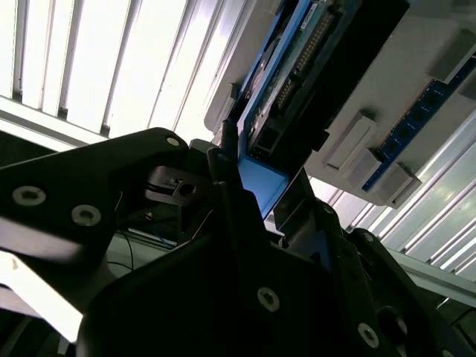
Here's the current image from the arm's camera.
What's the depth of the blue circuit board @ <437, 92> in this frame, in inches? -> 8.9 inches
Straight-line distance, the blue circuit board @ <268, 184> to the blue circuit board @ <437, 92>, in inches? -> 7.6 inches
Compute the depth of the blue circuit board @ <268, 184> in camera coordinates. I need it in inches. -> 4.6 inches
